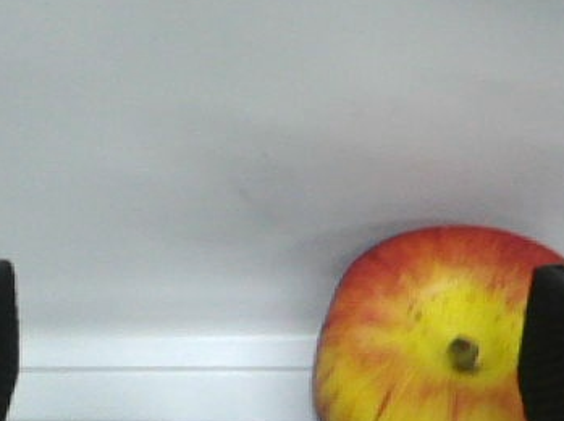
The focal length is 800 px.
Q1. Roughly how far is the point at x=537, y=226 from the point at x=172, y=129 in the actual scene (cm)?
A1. 9.9 centimeters

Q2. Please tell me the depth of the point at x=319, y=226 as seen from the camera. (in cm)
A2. 22.0 centimeters

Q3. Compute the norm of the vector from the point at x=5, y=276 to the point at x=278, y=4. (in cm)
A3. 9.2 centimeters

